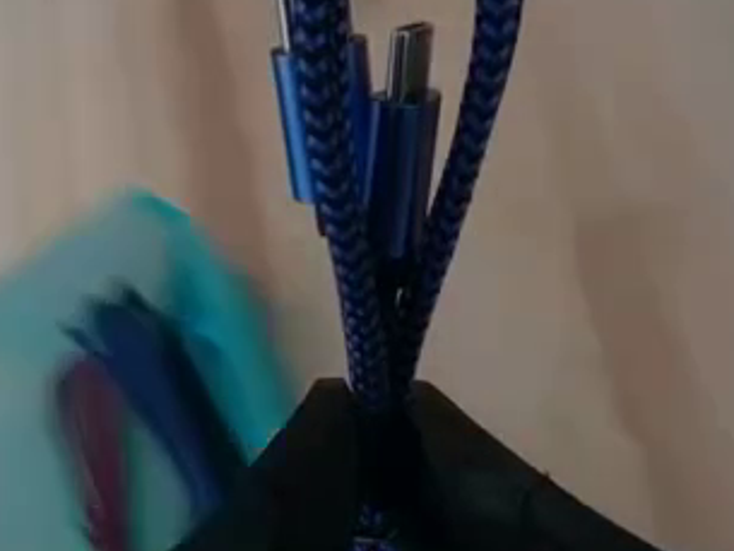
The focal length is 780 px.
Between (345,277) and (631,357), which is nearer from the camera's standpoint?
(345,277)

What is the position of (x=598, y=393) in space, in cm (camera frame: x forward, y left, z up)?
(24.5, -7.1, -3.6)

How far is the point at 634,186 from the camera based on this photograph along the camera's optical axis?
25.7 centimetres

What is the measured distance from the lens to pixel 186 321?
0.959 ft

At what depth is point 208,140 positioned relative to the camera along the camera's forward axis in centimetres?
31.0

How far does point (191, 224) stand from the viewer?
0.302 metres

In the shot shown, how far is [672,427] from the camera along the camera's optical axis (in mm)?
237

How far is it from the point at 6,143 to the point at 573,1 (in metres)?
0.247

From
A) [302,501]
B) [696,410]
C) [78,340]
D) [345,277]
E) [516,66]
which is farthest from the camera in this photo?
[78,340]

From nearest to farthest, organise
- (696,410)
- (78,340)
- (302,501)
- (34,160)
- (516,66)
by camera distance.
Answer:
1. (302,501)
2. (696,410)
3. (516,66)
4. (78,340)
5. (34,160)

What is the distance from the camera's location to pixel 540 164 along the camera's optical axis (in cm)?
26.7

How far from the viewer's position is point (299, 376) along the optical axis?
27.5 cm

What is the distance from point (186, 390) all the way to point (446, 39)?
0.160 m

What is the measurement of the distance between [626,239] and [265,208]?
12.8 cm

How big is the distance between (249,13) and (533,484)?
28.2 cm

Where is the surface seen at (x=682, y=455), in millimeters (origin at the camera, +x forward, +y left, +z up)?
(234, -92, -53)

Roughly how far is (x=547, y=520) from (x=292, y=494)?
2.3cm

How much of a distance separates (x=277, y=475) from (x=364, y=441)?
0.067ft

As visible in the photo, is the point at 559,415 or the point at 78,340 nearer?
the point at 559,415

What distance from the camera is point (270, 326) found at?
282 millimetres

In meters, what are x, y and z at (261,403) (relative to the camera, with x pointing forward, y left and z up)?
(0.274, 0.038, -0.045)

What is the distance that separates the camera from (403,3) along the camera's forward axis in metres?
0.298

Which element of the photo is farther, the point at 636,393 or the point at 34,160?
the point at 34,160
